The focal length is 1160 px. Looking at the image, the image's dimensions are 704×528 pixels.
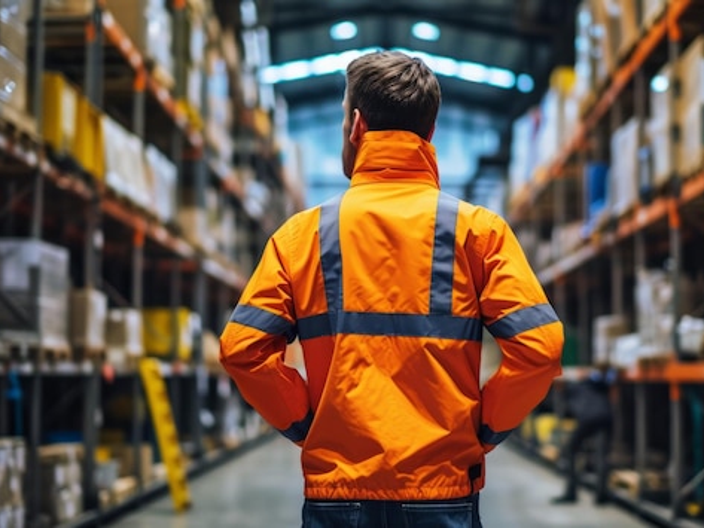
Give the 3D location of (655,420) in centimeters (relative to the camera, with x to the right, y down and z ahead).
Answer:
(320, 165, 1208)

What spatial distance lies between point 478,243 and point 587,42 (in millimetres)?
9054

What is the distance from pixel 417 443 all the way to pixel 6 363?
4337mm

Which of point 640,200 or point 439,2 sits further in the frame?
point 439,2

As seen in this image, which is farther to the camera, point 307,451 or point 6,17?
point 6,17

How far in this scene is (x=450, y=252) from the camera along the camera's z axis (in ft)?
7.62

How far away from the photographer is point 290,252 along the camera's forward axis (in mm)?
2375

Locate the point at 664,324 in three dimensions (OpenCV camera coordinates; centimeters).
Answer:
(222, 43, 816)

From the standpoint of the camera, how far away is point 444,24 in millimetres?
24909

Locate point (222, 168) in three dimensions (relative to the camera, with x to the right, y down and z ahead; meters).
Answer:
(-1.49, -1.09, 13.31)

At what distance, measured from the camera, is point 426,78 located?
2.43 metres

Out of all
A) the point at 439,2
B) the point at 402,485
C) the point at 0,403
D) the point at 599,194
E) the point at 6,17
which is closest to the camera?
the point at 402,485

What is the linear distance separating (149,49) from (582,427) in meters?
4.58

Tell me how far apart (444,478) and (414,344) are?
0.27 m

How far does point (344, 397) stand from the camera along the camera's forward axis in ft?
7.47

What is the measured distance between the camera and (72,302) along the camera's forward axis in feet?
25.0

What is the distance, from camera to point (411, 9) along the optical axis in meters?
24.7

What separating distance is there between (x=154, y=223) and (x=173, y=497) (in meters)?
2.28

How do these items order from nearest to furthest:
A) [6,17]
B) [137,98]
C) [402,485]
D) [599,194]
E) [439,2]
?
[402,485]
[6,17]
[137,98]
[599,194]
[439,2]

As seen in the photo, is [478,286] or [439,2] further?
[439,2]

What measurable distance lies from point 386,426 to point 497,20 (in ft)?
73.7

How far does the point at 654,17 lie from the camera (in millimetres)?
8188

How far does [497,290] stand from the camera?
2.28 meters
